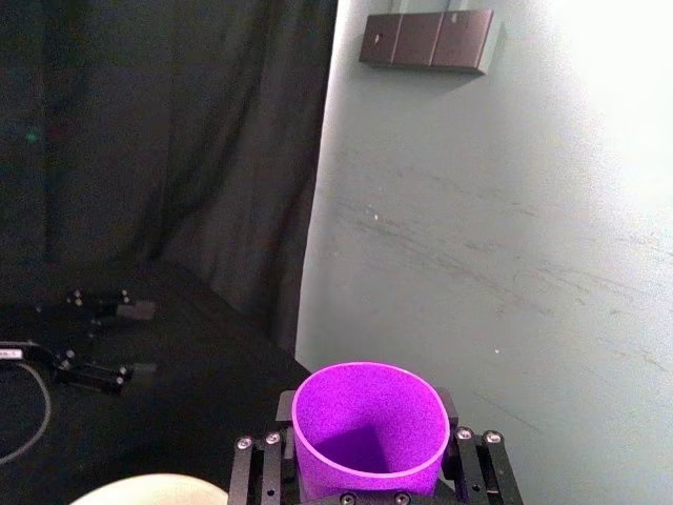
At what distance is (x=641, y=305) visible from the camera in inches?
21.70

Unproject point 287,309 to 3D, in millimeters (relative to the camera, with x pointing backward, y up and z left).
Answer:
(-898, -122, 104)

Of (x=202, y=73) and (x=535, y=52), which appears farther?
(x=202, y=73)

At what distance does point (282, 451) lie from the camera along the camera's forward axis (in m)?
0.131

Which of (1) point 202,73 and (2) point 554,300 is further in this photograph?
(1) point 202,73

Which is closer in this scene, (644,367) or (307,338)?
(644,367)

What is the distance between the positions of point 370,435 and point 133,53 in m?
0.757

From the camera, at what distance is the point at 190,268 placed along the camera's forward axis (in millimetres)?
895

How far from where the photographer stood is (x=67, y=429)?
43.0 centimetres

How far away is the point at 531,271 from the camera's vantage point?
0.646 meters

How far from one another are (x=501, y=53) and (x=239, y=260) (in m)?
0.648

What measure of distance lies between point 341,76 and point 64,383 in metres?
0.778

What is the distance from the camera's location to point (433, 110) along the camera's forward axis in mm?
751

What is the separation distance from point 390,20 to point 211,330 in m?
0.644

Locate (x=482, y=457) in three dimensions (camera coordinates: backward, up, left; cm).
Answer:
(-13.1, -6.5, -4.7)

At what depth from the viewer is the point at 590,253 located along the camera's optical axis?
58.9cm

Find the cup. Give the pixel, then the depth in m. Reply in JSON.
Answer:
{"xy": [367, 426], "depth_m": 0.159}

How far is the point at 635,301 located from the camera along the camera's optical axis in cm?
55.5
